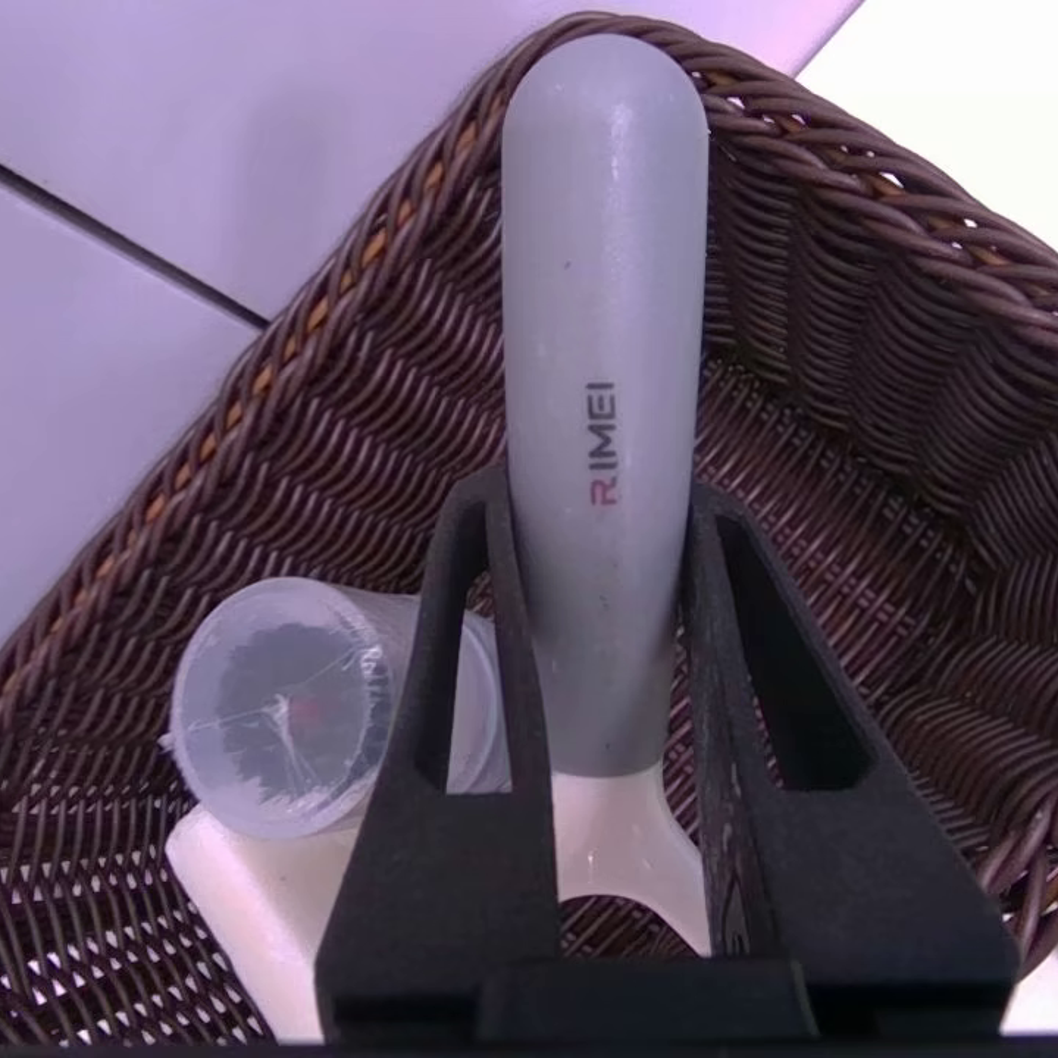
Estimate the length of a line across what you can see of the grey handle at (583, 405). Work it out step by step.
Physical size ≈ 2.3 cm
Endpoints: (505, 404), (696, 407)
Size in the image = √((696 - 505)² + (407 - 404)²) = 191 px
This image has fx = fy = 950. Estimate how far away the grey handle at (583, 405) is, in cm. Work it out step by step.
Distance from the camera = focal length · physical size / size in the image = 950 · 2.3 / 191 = 11.4 cm
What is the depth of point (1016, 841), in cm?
16.1
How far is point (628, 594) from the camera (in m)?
0.12
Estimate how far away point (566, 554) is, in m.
0.12
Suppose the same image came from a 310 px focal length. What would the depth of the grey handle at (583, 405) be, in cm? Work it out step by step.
Distance from the camera = focal length · physical size / size in the image = 310 · 2.3 / 191 = 3.7 cm
